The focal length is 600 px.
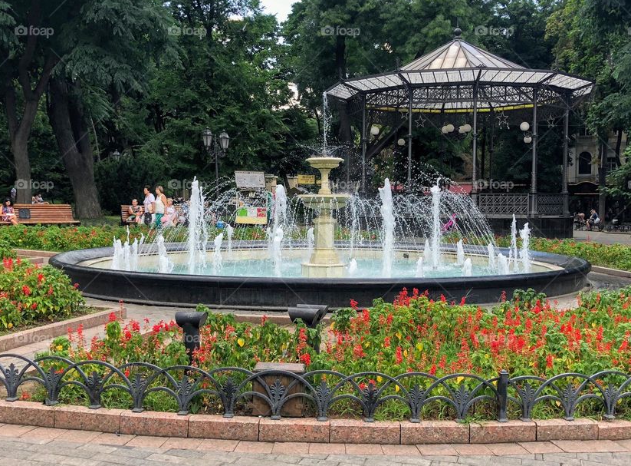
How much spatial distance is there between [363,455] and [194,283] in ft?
17.2

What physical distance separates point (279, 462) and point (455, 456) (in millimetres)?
1254

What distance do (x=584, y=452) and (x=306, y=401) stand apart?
207 centimetres

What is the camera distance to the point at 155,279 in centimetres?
918

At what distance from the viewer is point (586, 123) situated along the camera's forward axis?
34143 millimetres

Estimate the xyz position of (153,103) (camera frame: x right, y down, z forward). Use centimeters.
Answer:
(-938, -752, 3482)

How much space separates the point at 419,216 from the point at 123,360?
728 inches

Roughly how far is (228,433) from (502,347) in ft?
8.39

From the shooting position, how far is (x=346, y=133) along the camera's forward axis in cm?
3054

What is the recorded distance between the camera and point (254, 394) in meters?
4.64

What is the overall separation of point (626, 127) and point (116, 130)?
28568 mm

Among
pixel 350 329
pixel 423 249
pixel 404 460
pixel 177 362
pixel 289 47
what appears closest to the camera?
pixel 404 460

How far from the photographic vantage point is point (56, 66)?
2205 cm

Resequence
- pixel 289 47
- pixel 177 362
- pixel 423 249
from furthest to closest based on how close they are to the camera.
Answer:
pixel 289 47, pixel 423 249, pixel 177 362

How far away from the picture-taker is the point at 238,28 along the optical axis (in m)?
34.1

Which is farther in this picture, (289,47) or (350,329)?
(289,47)

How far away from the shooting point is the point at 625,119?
22879 mm

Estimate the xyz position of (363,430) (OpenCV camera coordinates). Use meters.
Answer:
(0.35, 1.46, 4.44)

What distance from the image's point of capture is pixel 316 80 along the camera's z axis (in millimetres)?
33112

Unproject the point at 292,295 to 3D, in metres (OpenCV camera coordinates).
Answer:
(-0.33, 0.91, 8.66)

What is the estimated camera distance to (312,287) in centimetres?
857

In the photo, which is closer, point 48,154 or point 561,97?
point 561,97

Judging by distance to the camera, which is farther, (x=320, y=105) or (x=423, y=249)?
(x=320, y=105)
